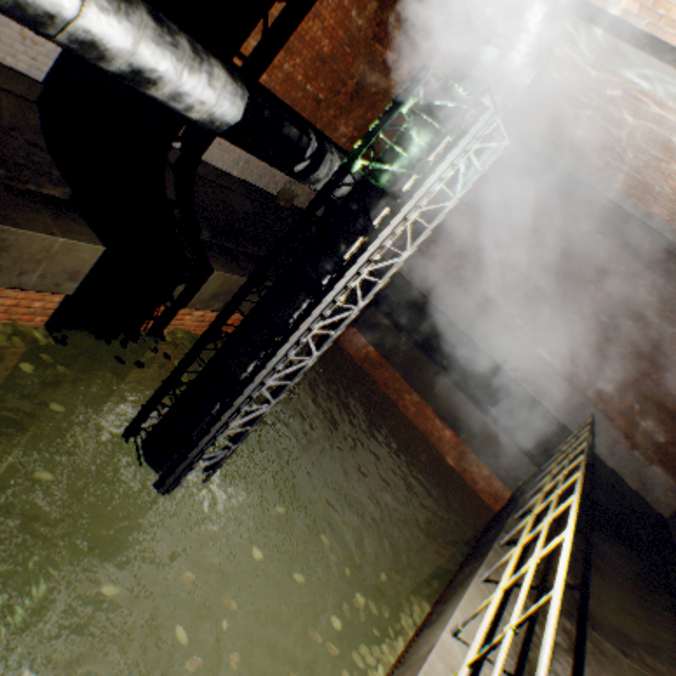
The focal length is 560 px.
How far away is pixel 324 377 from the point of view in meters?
13.5

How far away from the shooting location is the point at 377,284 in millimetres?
5265

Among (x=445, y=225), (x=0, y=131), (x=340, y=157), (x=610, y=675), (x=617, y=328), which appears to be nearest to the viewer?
(x=0, y=131)

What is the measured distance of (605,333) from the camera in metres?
13.2

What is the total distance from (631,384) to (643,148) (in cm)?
714

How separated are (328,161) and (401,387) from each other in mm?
7025

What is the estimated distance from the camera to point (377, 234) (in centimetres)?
458

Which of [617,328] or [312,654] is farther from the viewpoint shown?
[617,328]

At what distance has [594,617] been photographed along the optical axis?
7.19 m

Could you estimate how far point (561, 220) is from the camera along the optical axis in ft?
44.5

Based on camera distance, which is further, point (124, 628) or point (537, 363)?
point (537, 363)

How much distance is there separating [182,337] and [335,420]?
5.90 meters

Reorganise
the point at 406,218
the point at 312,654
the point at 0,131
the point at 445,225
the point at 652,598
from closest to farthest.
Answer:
the point at 406,218 → the point at 0,131 → the point at 652,598 → the point at 312,654 → the point at 445,225

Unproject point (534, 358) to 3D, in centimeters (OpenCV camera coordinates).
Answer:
(456, 35, 1383)

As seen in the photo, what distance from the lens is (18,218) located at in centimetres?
486

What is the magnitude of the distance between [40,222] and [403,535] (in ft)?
33.3

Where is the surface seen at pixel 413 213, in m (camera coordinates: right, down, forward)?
(0.61, -1.05, 4.57)

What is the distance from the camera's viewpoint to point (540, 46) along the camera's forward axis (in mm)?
4187

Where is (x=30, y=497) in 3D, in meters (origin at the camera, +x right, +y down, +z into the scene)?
(-4.61, 2.33, 8.35)

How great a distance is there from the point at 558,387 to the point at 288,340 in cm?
1034

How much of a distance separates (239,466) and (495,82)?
422 inches

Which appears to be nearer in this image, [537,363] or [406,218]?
[406,218]

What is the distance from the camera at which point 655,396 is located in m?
12.9
